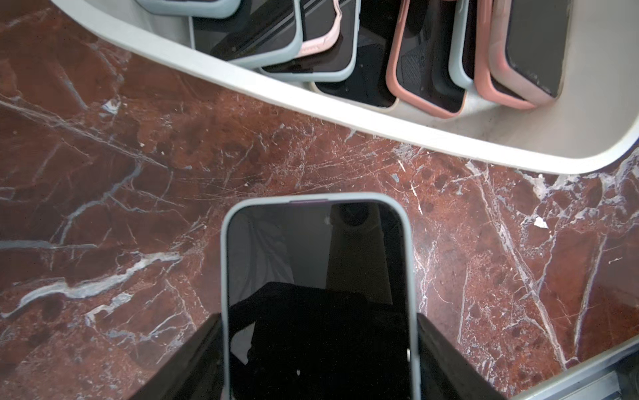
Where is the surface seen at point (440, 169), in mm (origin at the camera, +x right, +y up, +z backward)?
(112, 25, -205)

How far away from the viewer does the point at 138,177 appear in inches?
6.74

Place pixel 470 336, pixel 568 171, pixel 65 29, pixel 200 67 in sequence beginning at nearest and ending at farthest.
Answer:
1. pixel 200 67
2. pixel 568 171
3. pixel 65 29
4. pixel 470 336

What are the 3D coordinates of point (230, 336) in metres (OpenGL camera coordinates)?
(-0.033, -0.048, -0.084)

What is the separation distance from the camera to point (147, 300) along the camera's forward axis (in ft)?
0.574

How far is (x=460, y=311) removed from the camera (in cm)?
21.2

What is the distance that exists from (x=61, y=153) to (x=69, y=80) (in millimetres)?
50

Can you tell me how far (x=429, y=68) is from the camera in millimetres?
175

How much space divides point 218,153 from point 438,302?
0.756 ft

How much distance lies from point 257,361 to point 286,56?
0.153 meters

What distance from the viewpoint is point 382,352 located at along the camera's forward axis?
0.079 meters

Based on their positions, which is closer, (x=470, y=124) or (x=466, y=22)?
(x=466, y=22)

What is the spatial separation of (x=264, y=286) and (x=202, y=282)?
0.122m

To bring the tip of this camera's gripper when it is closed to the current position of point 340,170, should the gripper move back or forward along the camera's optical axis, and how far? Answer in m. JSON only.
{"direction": "forward", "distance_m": 0.096}

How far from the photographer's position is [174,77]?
0.565 ft

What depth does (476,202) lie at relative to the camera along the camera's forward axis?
0.692ft

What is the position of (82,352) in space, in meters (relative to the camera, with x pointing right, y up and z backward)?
(-0.180, -0.109, -0.170)

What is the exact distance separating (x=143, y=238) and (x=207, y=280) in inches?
2.25

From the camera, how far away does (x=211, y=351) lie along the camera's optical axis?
3.04 inches

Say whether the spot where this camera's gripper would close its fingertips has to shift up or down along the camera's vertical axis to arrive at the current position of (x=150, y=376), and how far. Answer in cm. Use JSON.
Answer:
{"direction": "down", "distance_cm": 8.1}

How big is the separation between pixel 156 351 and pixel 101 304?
0.054 meters

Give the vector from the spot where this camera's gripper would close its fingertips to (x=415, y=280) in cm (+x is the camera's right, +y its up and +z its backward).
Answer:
(8.9, -1.9, -10.9)

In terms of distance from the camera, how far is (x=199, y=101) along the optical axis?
17.5 cm

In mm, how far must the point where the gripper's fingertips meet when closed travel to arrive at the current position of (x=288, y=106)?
95

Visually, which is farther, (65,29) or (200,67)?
(65,29)

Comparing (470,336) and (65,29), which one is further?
(470,336)

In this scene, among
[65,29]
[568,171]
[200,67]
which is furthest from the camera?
[65,29]
